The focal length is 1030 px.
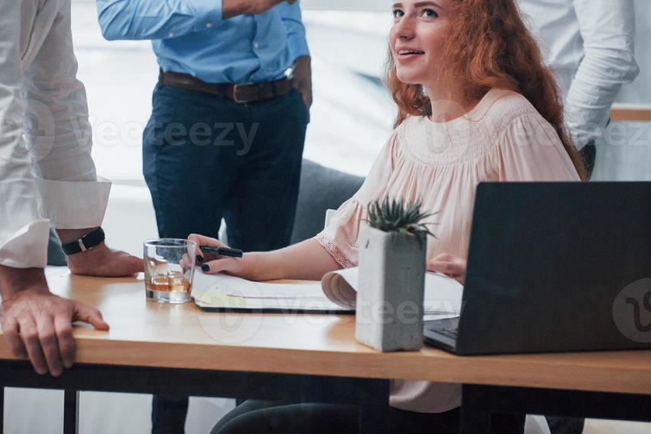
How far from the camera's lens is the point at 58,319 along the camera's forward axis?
1135 mm

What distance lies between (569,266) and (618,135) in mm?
2769

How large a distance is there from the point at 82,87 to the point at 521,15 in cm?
76

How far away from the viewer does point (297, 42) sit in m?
2.69

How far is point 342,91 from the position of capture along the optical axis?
13.5 feet

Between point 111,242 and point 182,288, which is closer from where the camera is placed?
point 182,288

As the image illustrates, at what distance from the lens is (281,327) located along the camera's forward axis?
4.09ft

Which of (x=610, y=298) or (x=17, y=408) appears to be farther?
(x=17, y=408)

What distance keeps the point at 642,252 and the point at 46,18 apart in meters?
0.91

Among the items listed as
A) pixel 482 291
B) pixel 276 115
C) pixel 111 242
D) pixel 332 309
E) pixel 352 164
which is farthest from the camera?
pixel 352 164

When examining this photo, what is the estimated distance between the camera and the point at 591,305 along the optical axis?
3.86ft

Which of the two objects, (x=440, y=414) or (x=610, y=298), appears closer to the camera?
(x=610, y=298)

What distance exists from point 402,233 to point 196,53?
143 cm

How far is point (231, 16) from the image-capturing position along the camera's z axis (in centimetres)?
235

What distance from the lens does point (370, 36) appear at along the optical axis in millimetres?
4085

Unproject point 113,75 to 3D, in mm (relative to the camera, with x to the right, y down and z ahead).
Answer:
(-840, -561, 4013)

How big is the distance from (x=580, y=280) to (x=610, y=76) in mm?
1284

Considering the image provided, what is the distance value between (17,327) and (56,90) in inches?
23.6

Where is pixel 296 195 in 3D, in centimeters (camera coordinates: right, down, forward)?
(-7, -6, 258)

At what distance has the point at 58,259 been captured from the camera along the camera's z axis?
9.62 ft

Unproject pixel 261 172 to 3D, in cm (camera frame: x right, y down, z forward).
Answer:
(-15, -11, 248)

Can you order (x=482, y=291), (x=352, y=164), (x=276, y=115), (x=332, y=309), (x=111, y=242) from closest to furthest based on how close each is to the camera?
(x=482, y=291) < (x=332, y=309) < (x=276, y=115) < (x=111, y=242) < (x=352, y=164)

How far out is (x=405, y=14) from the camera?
1733 mm
